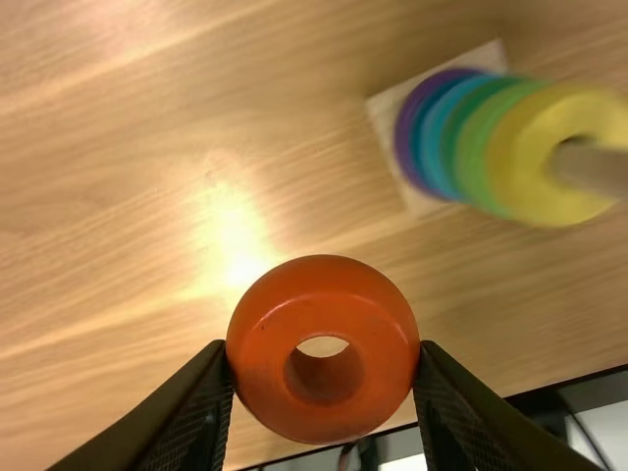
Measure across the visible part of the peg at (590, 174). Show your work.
True size ≈ 1.2 cm
Endpoints: (588, 189), (596, 148)
Size in pixels = sqrt((596 - 588)^2 + (189 - 148)^2) = 42 px
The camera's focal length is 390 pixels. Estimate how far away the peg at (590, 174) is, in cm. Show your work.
Depth = focal length * true size / size in pixels = 390 * 1.2 / 42 = 11.1 cm
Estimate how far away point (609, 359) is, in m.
0.32
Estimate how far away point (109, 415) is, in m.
0.33
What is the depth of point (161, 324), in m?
0.30
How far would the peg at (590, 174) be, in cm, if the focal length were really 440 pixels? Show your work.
Depth = focal length * true size / size in pixels = 440 * 1.2 / 42 = 12.6 cm
